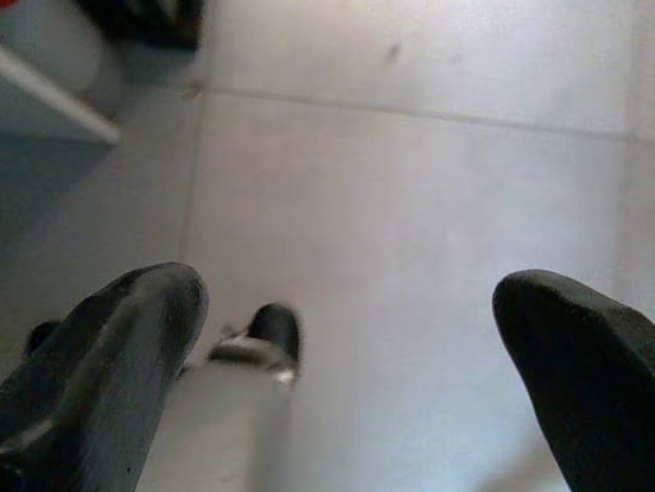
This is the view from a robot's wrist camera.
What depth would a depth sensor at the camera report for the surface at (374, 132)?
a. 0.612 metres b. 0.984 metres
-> a.
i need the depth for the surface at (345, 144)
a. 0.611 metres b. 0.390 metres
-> a.
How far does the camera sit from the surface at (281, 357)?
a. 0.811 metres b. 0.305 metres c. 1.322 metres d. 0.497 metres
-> b.
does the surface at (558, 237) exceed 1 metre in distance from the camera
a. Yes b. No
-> b.
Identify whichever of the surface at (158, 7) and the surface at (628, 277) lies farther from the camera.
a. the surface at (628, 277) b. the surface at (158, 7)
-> a.
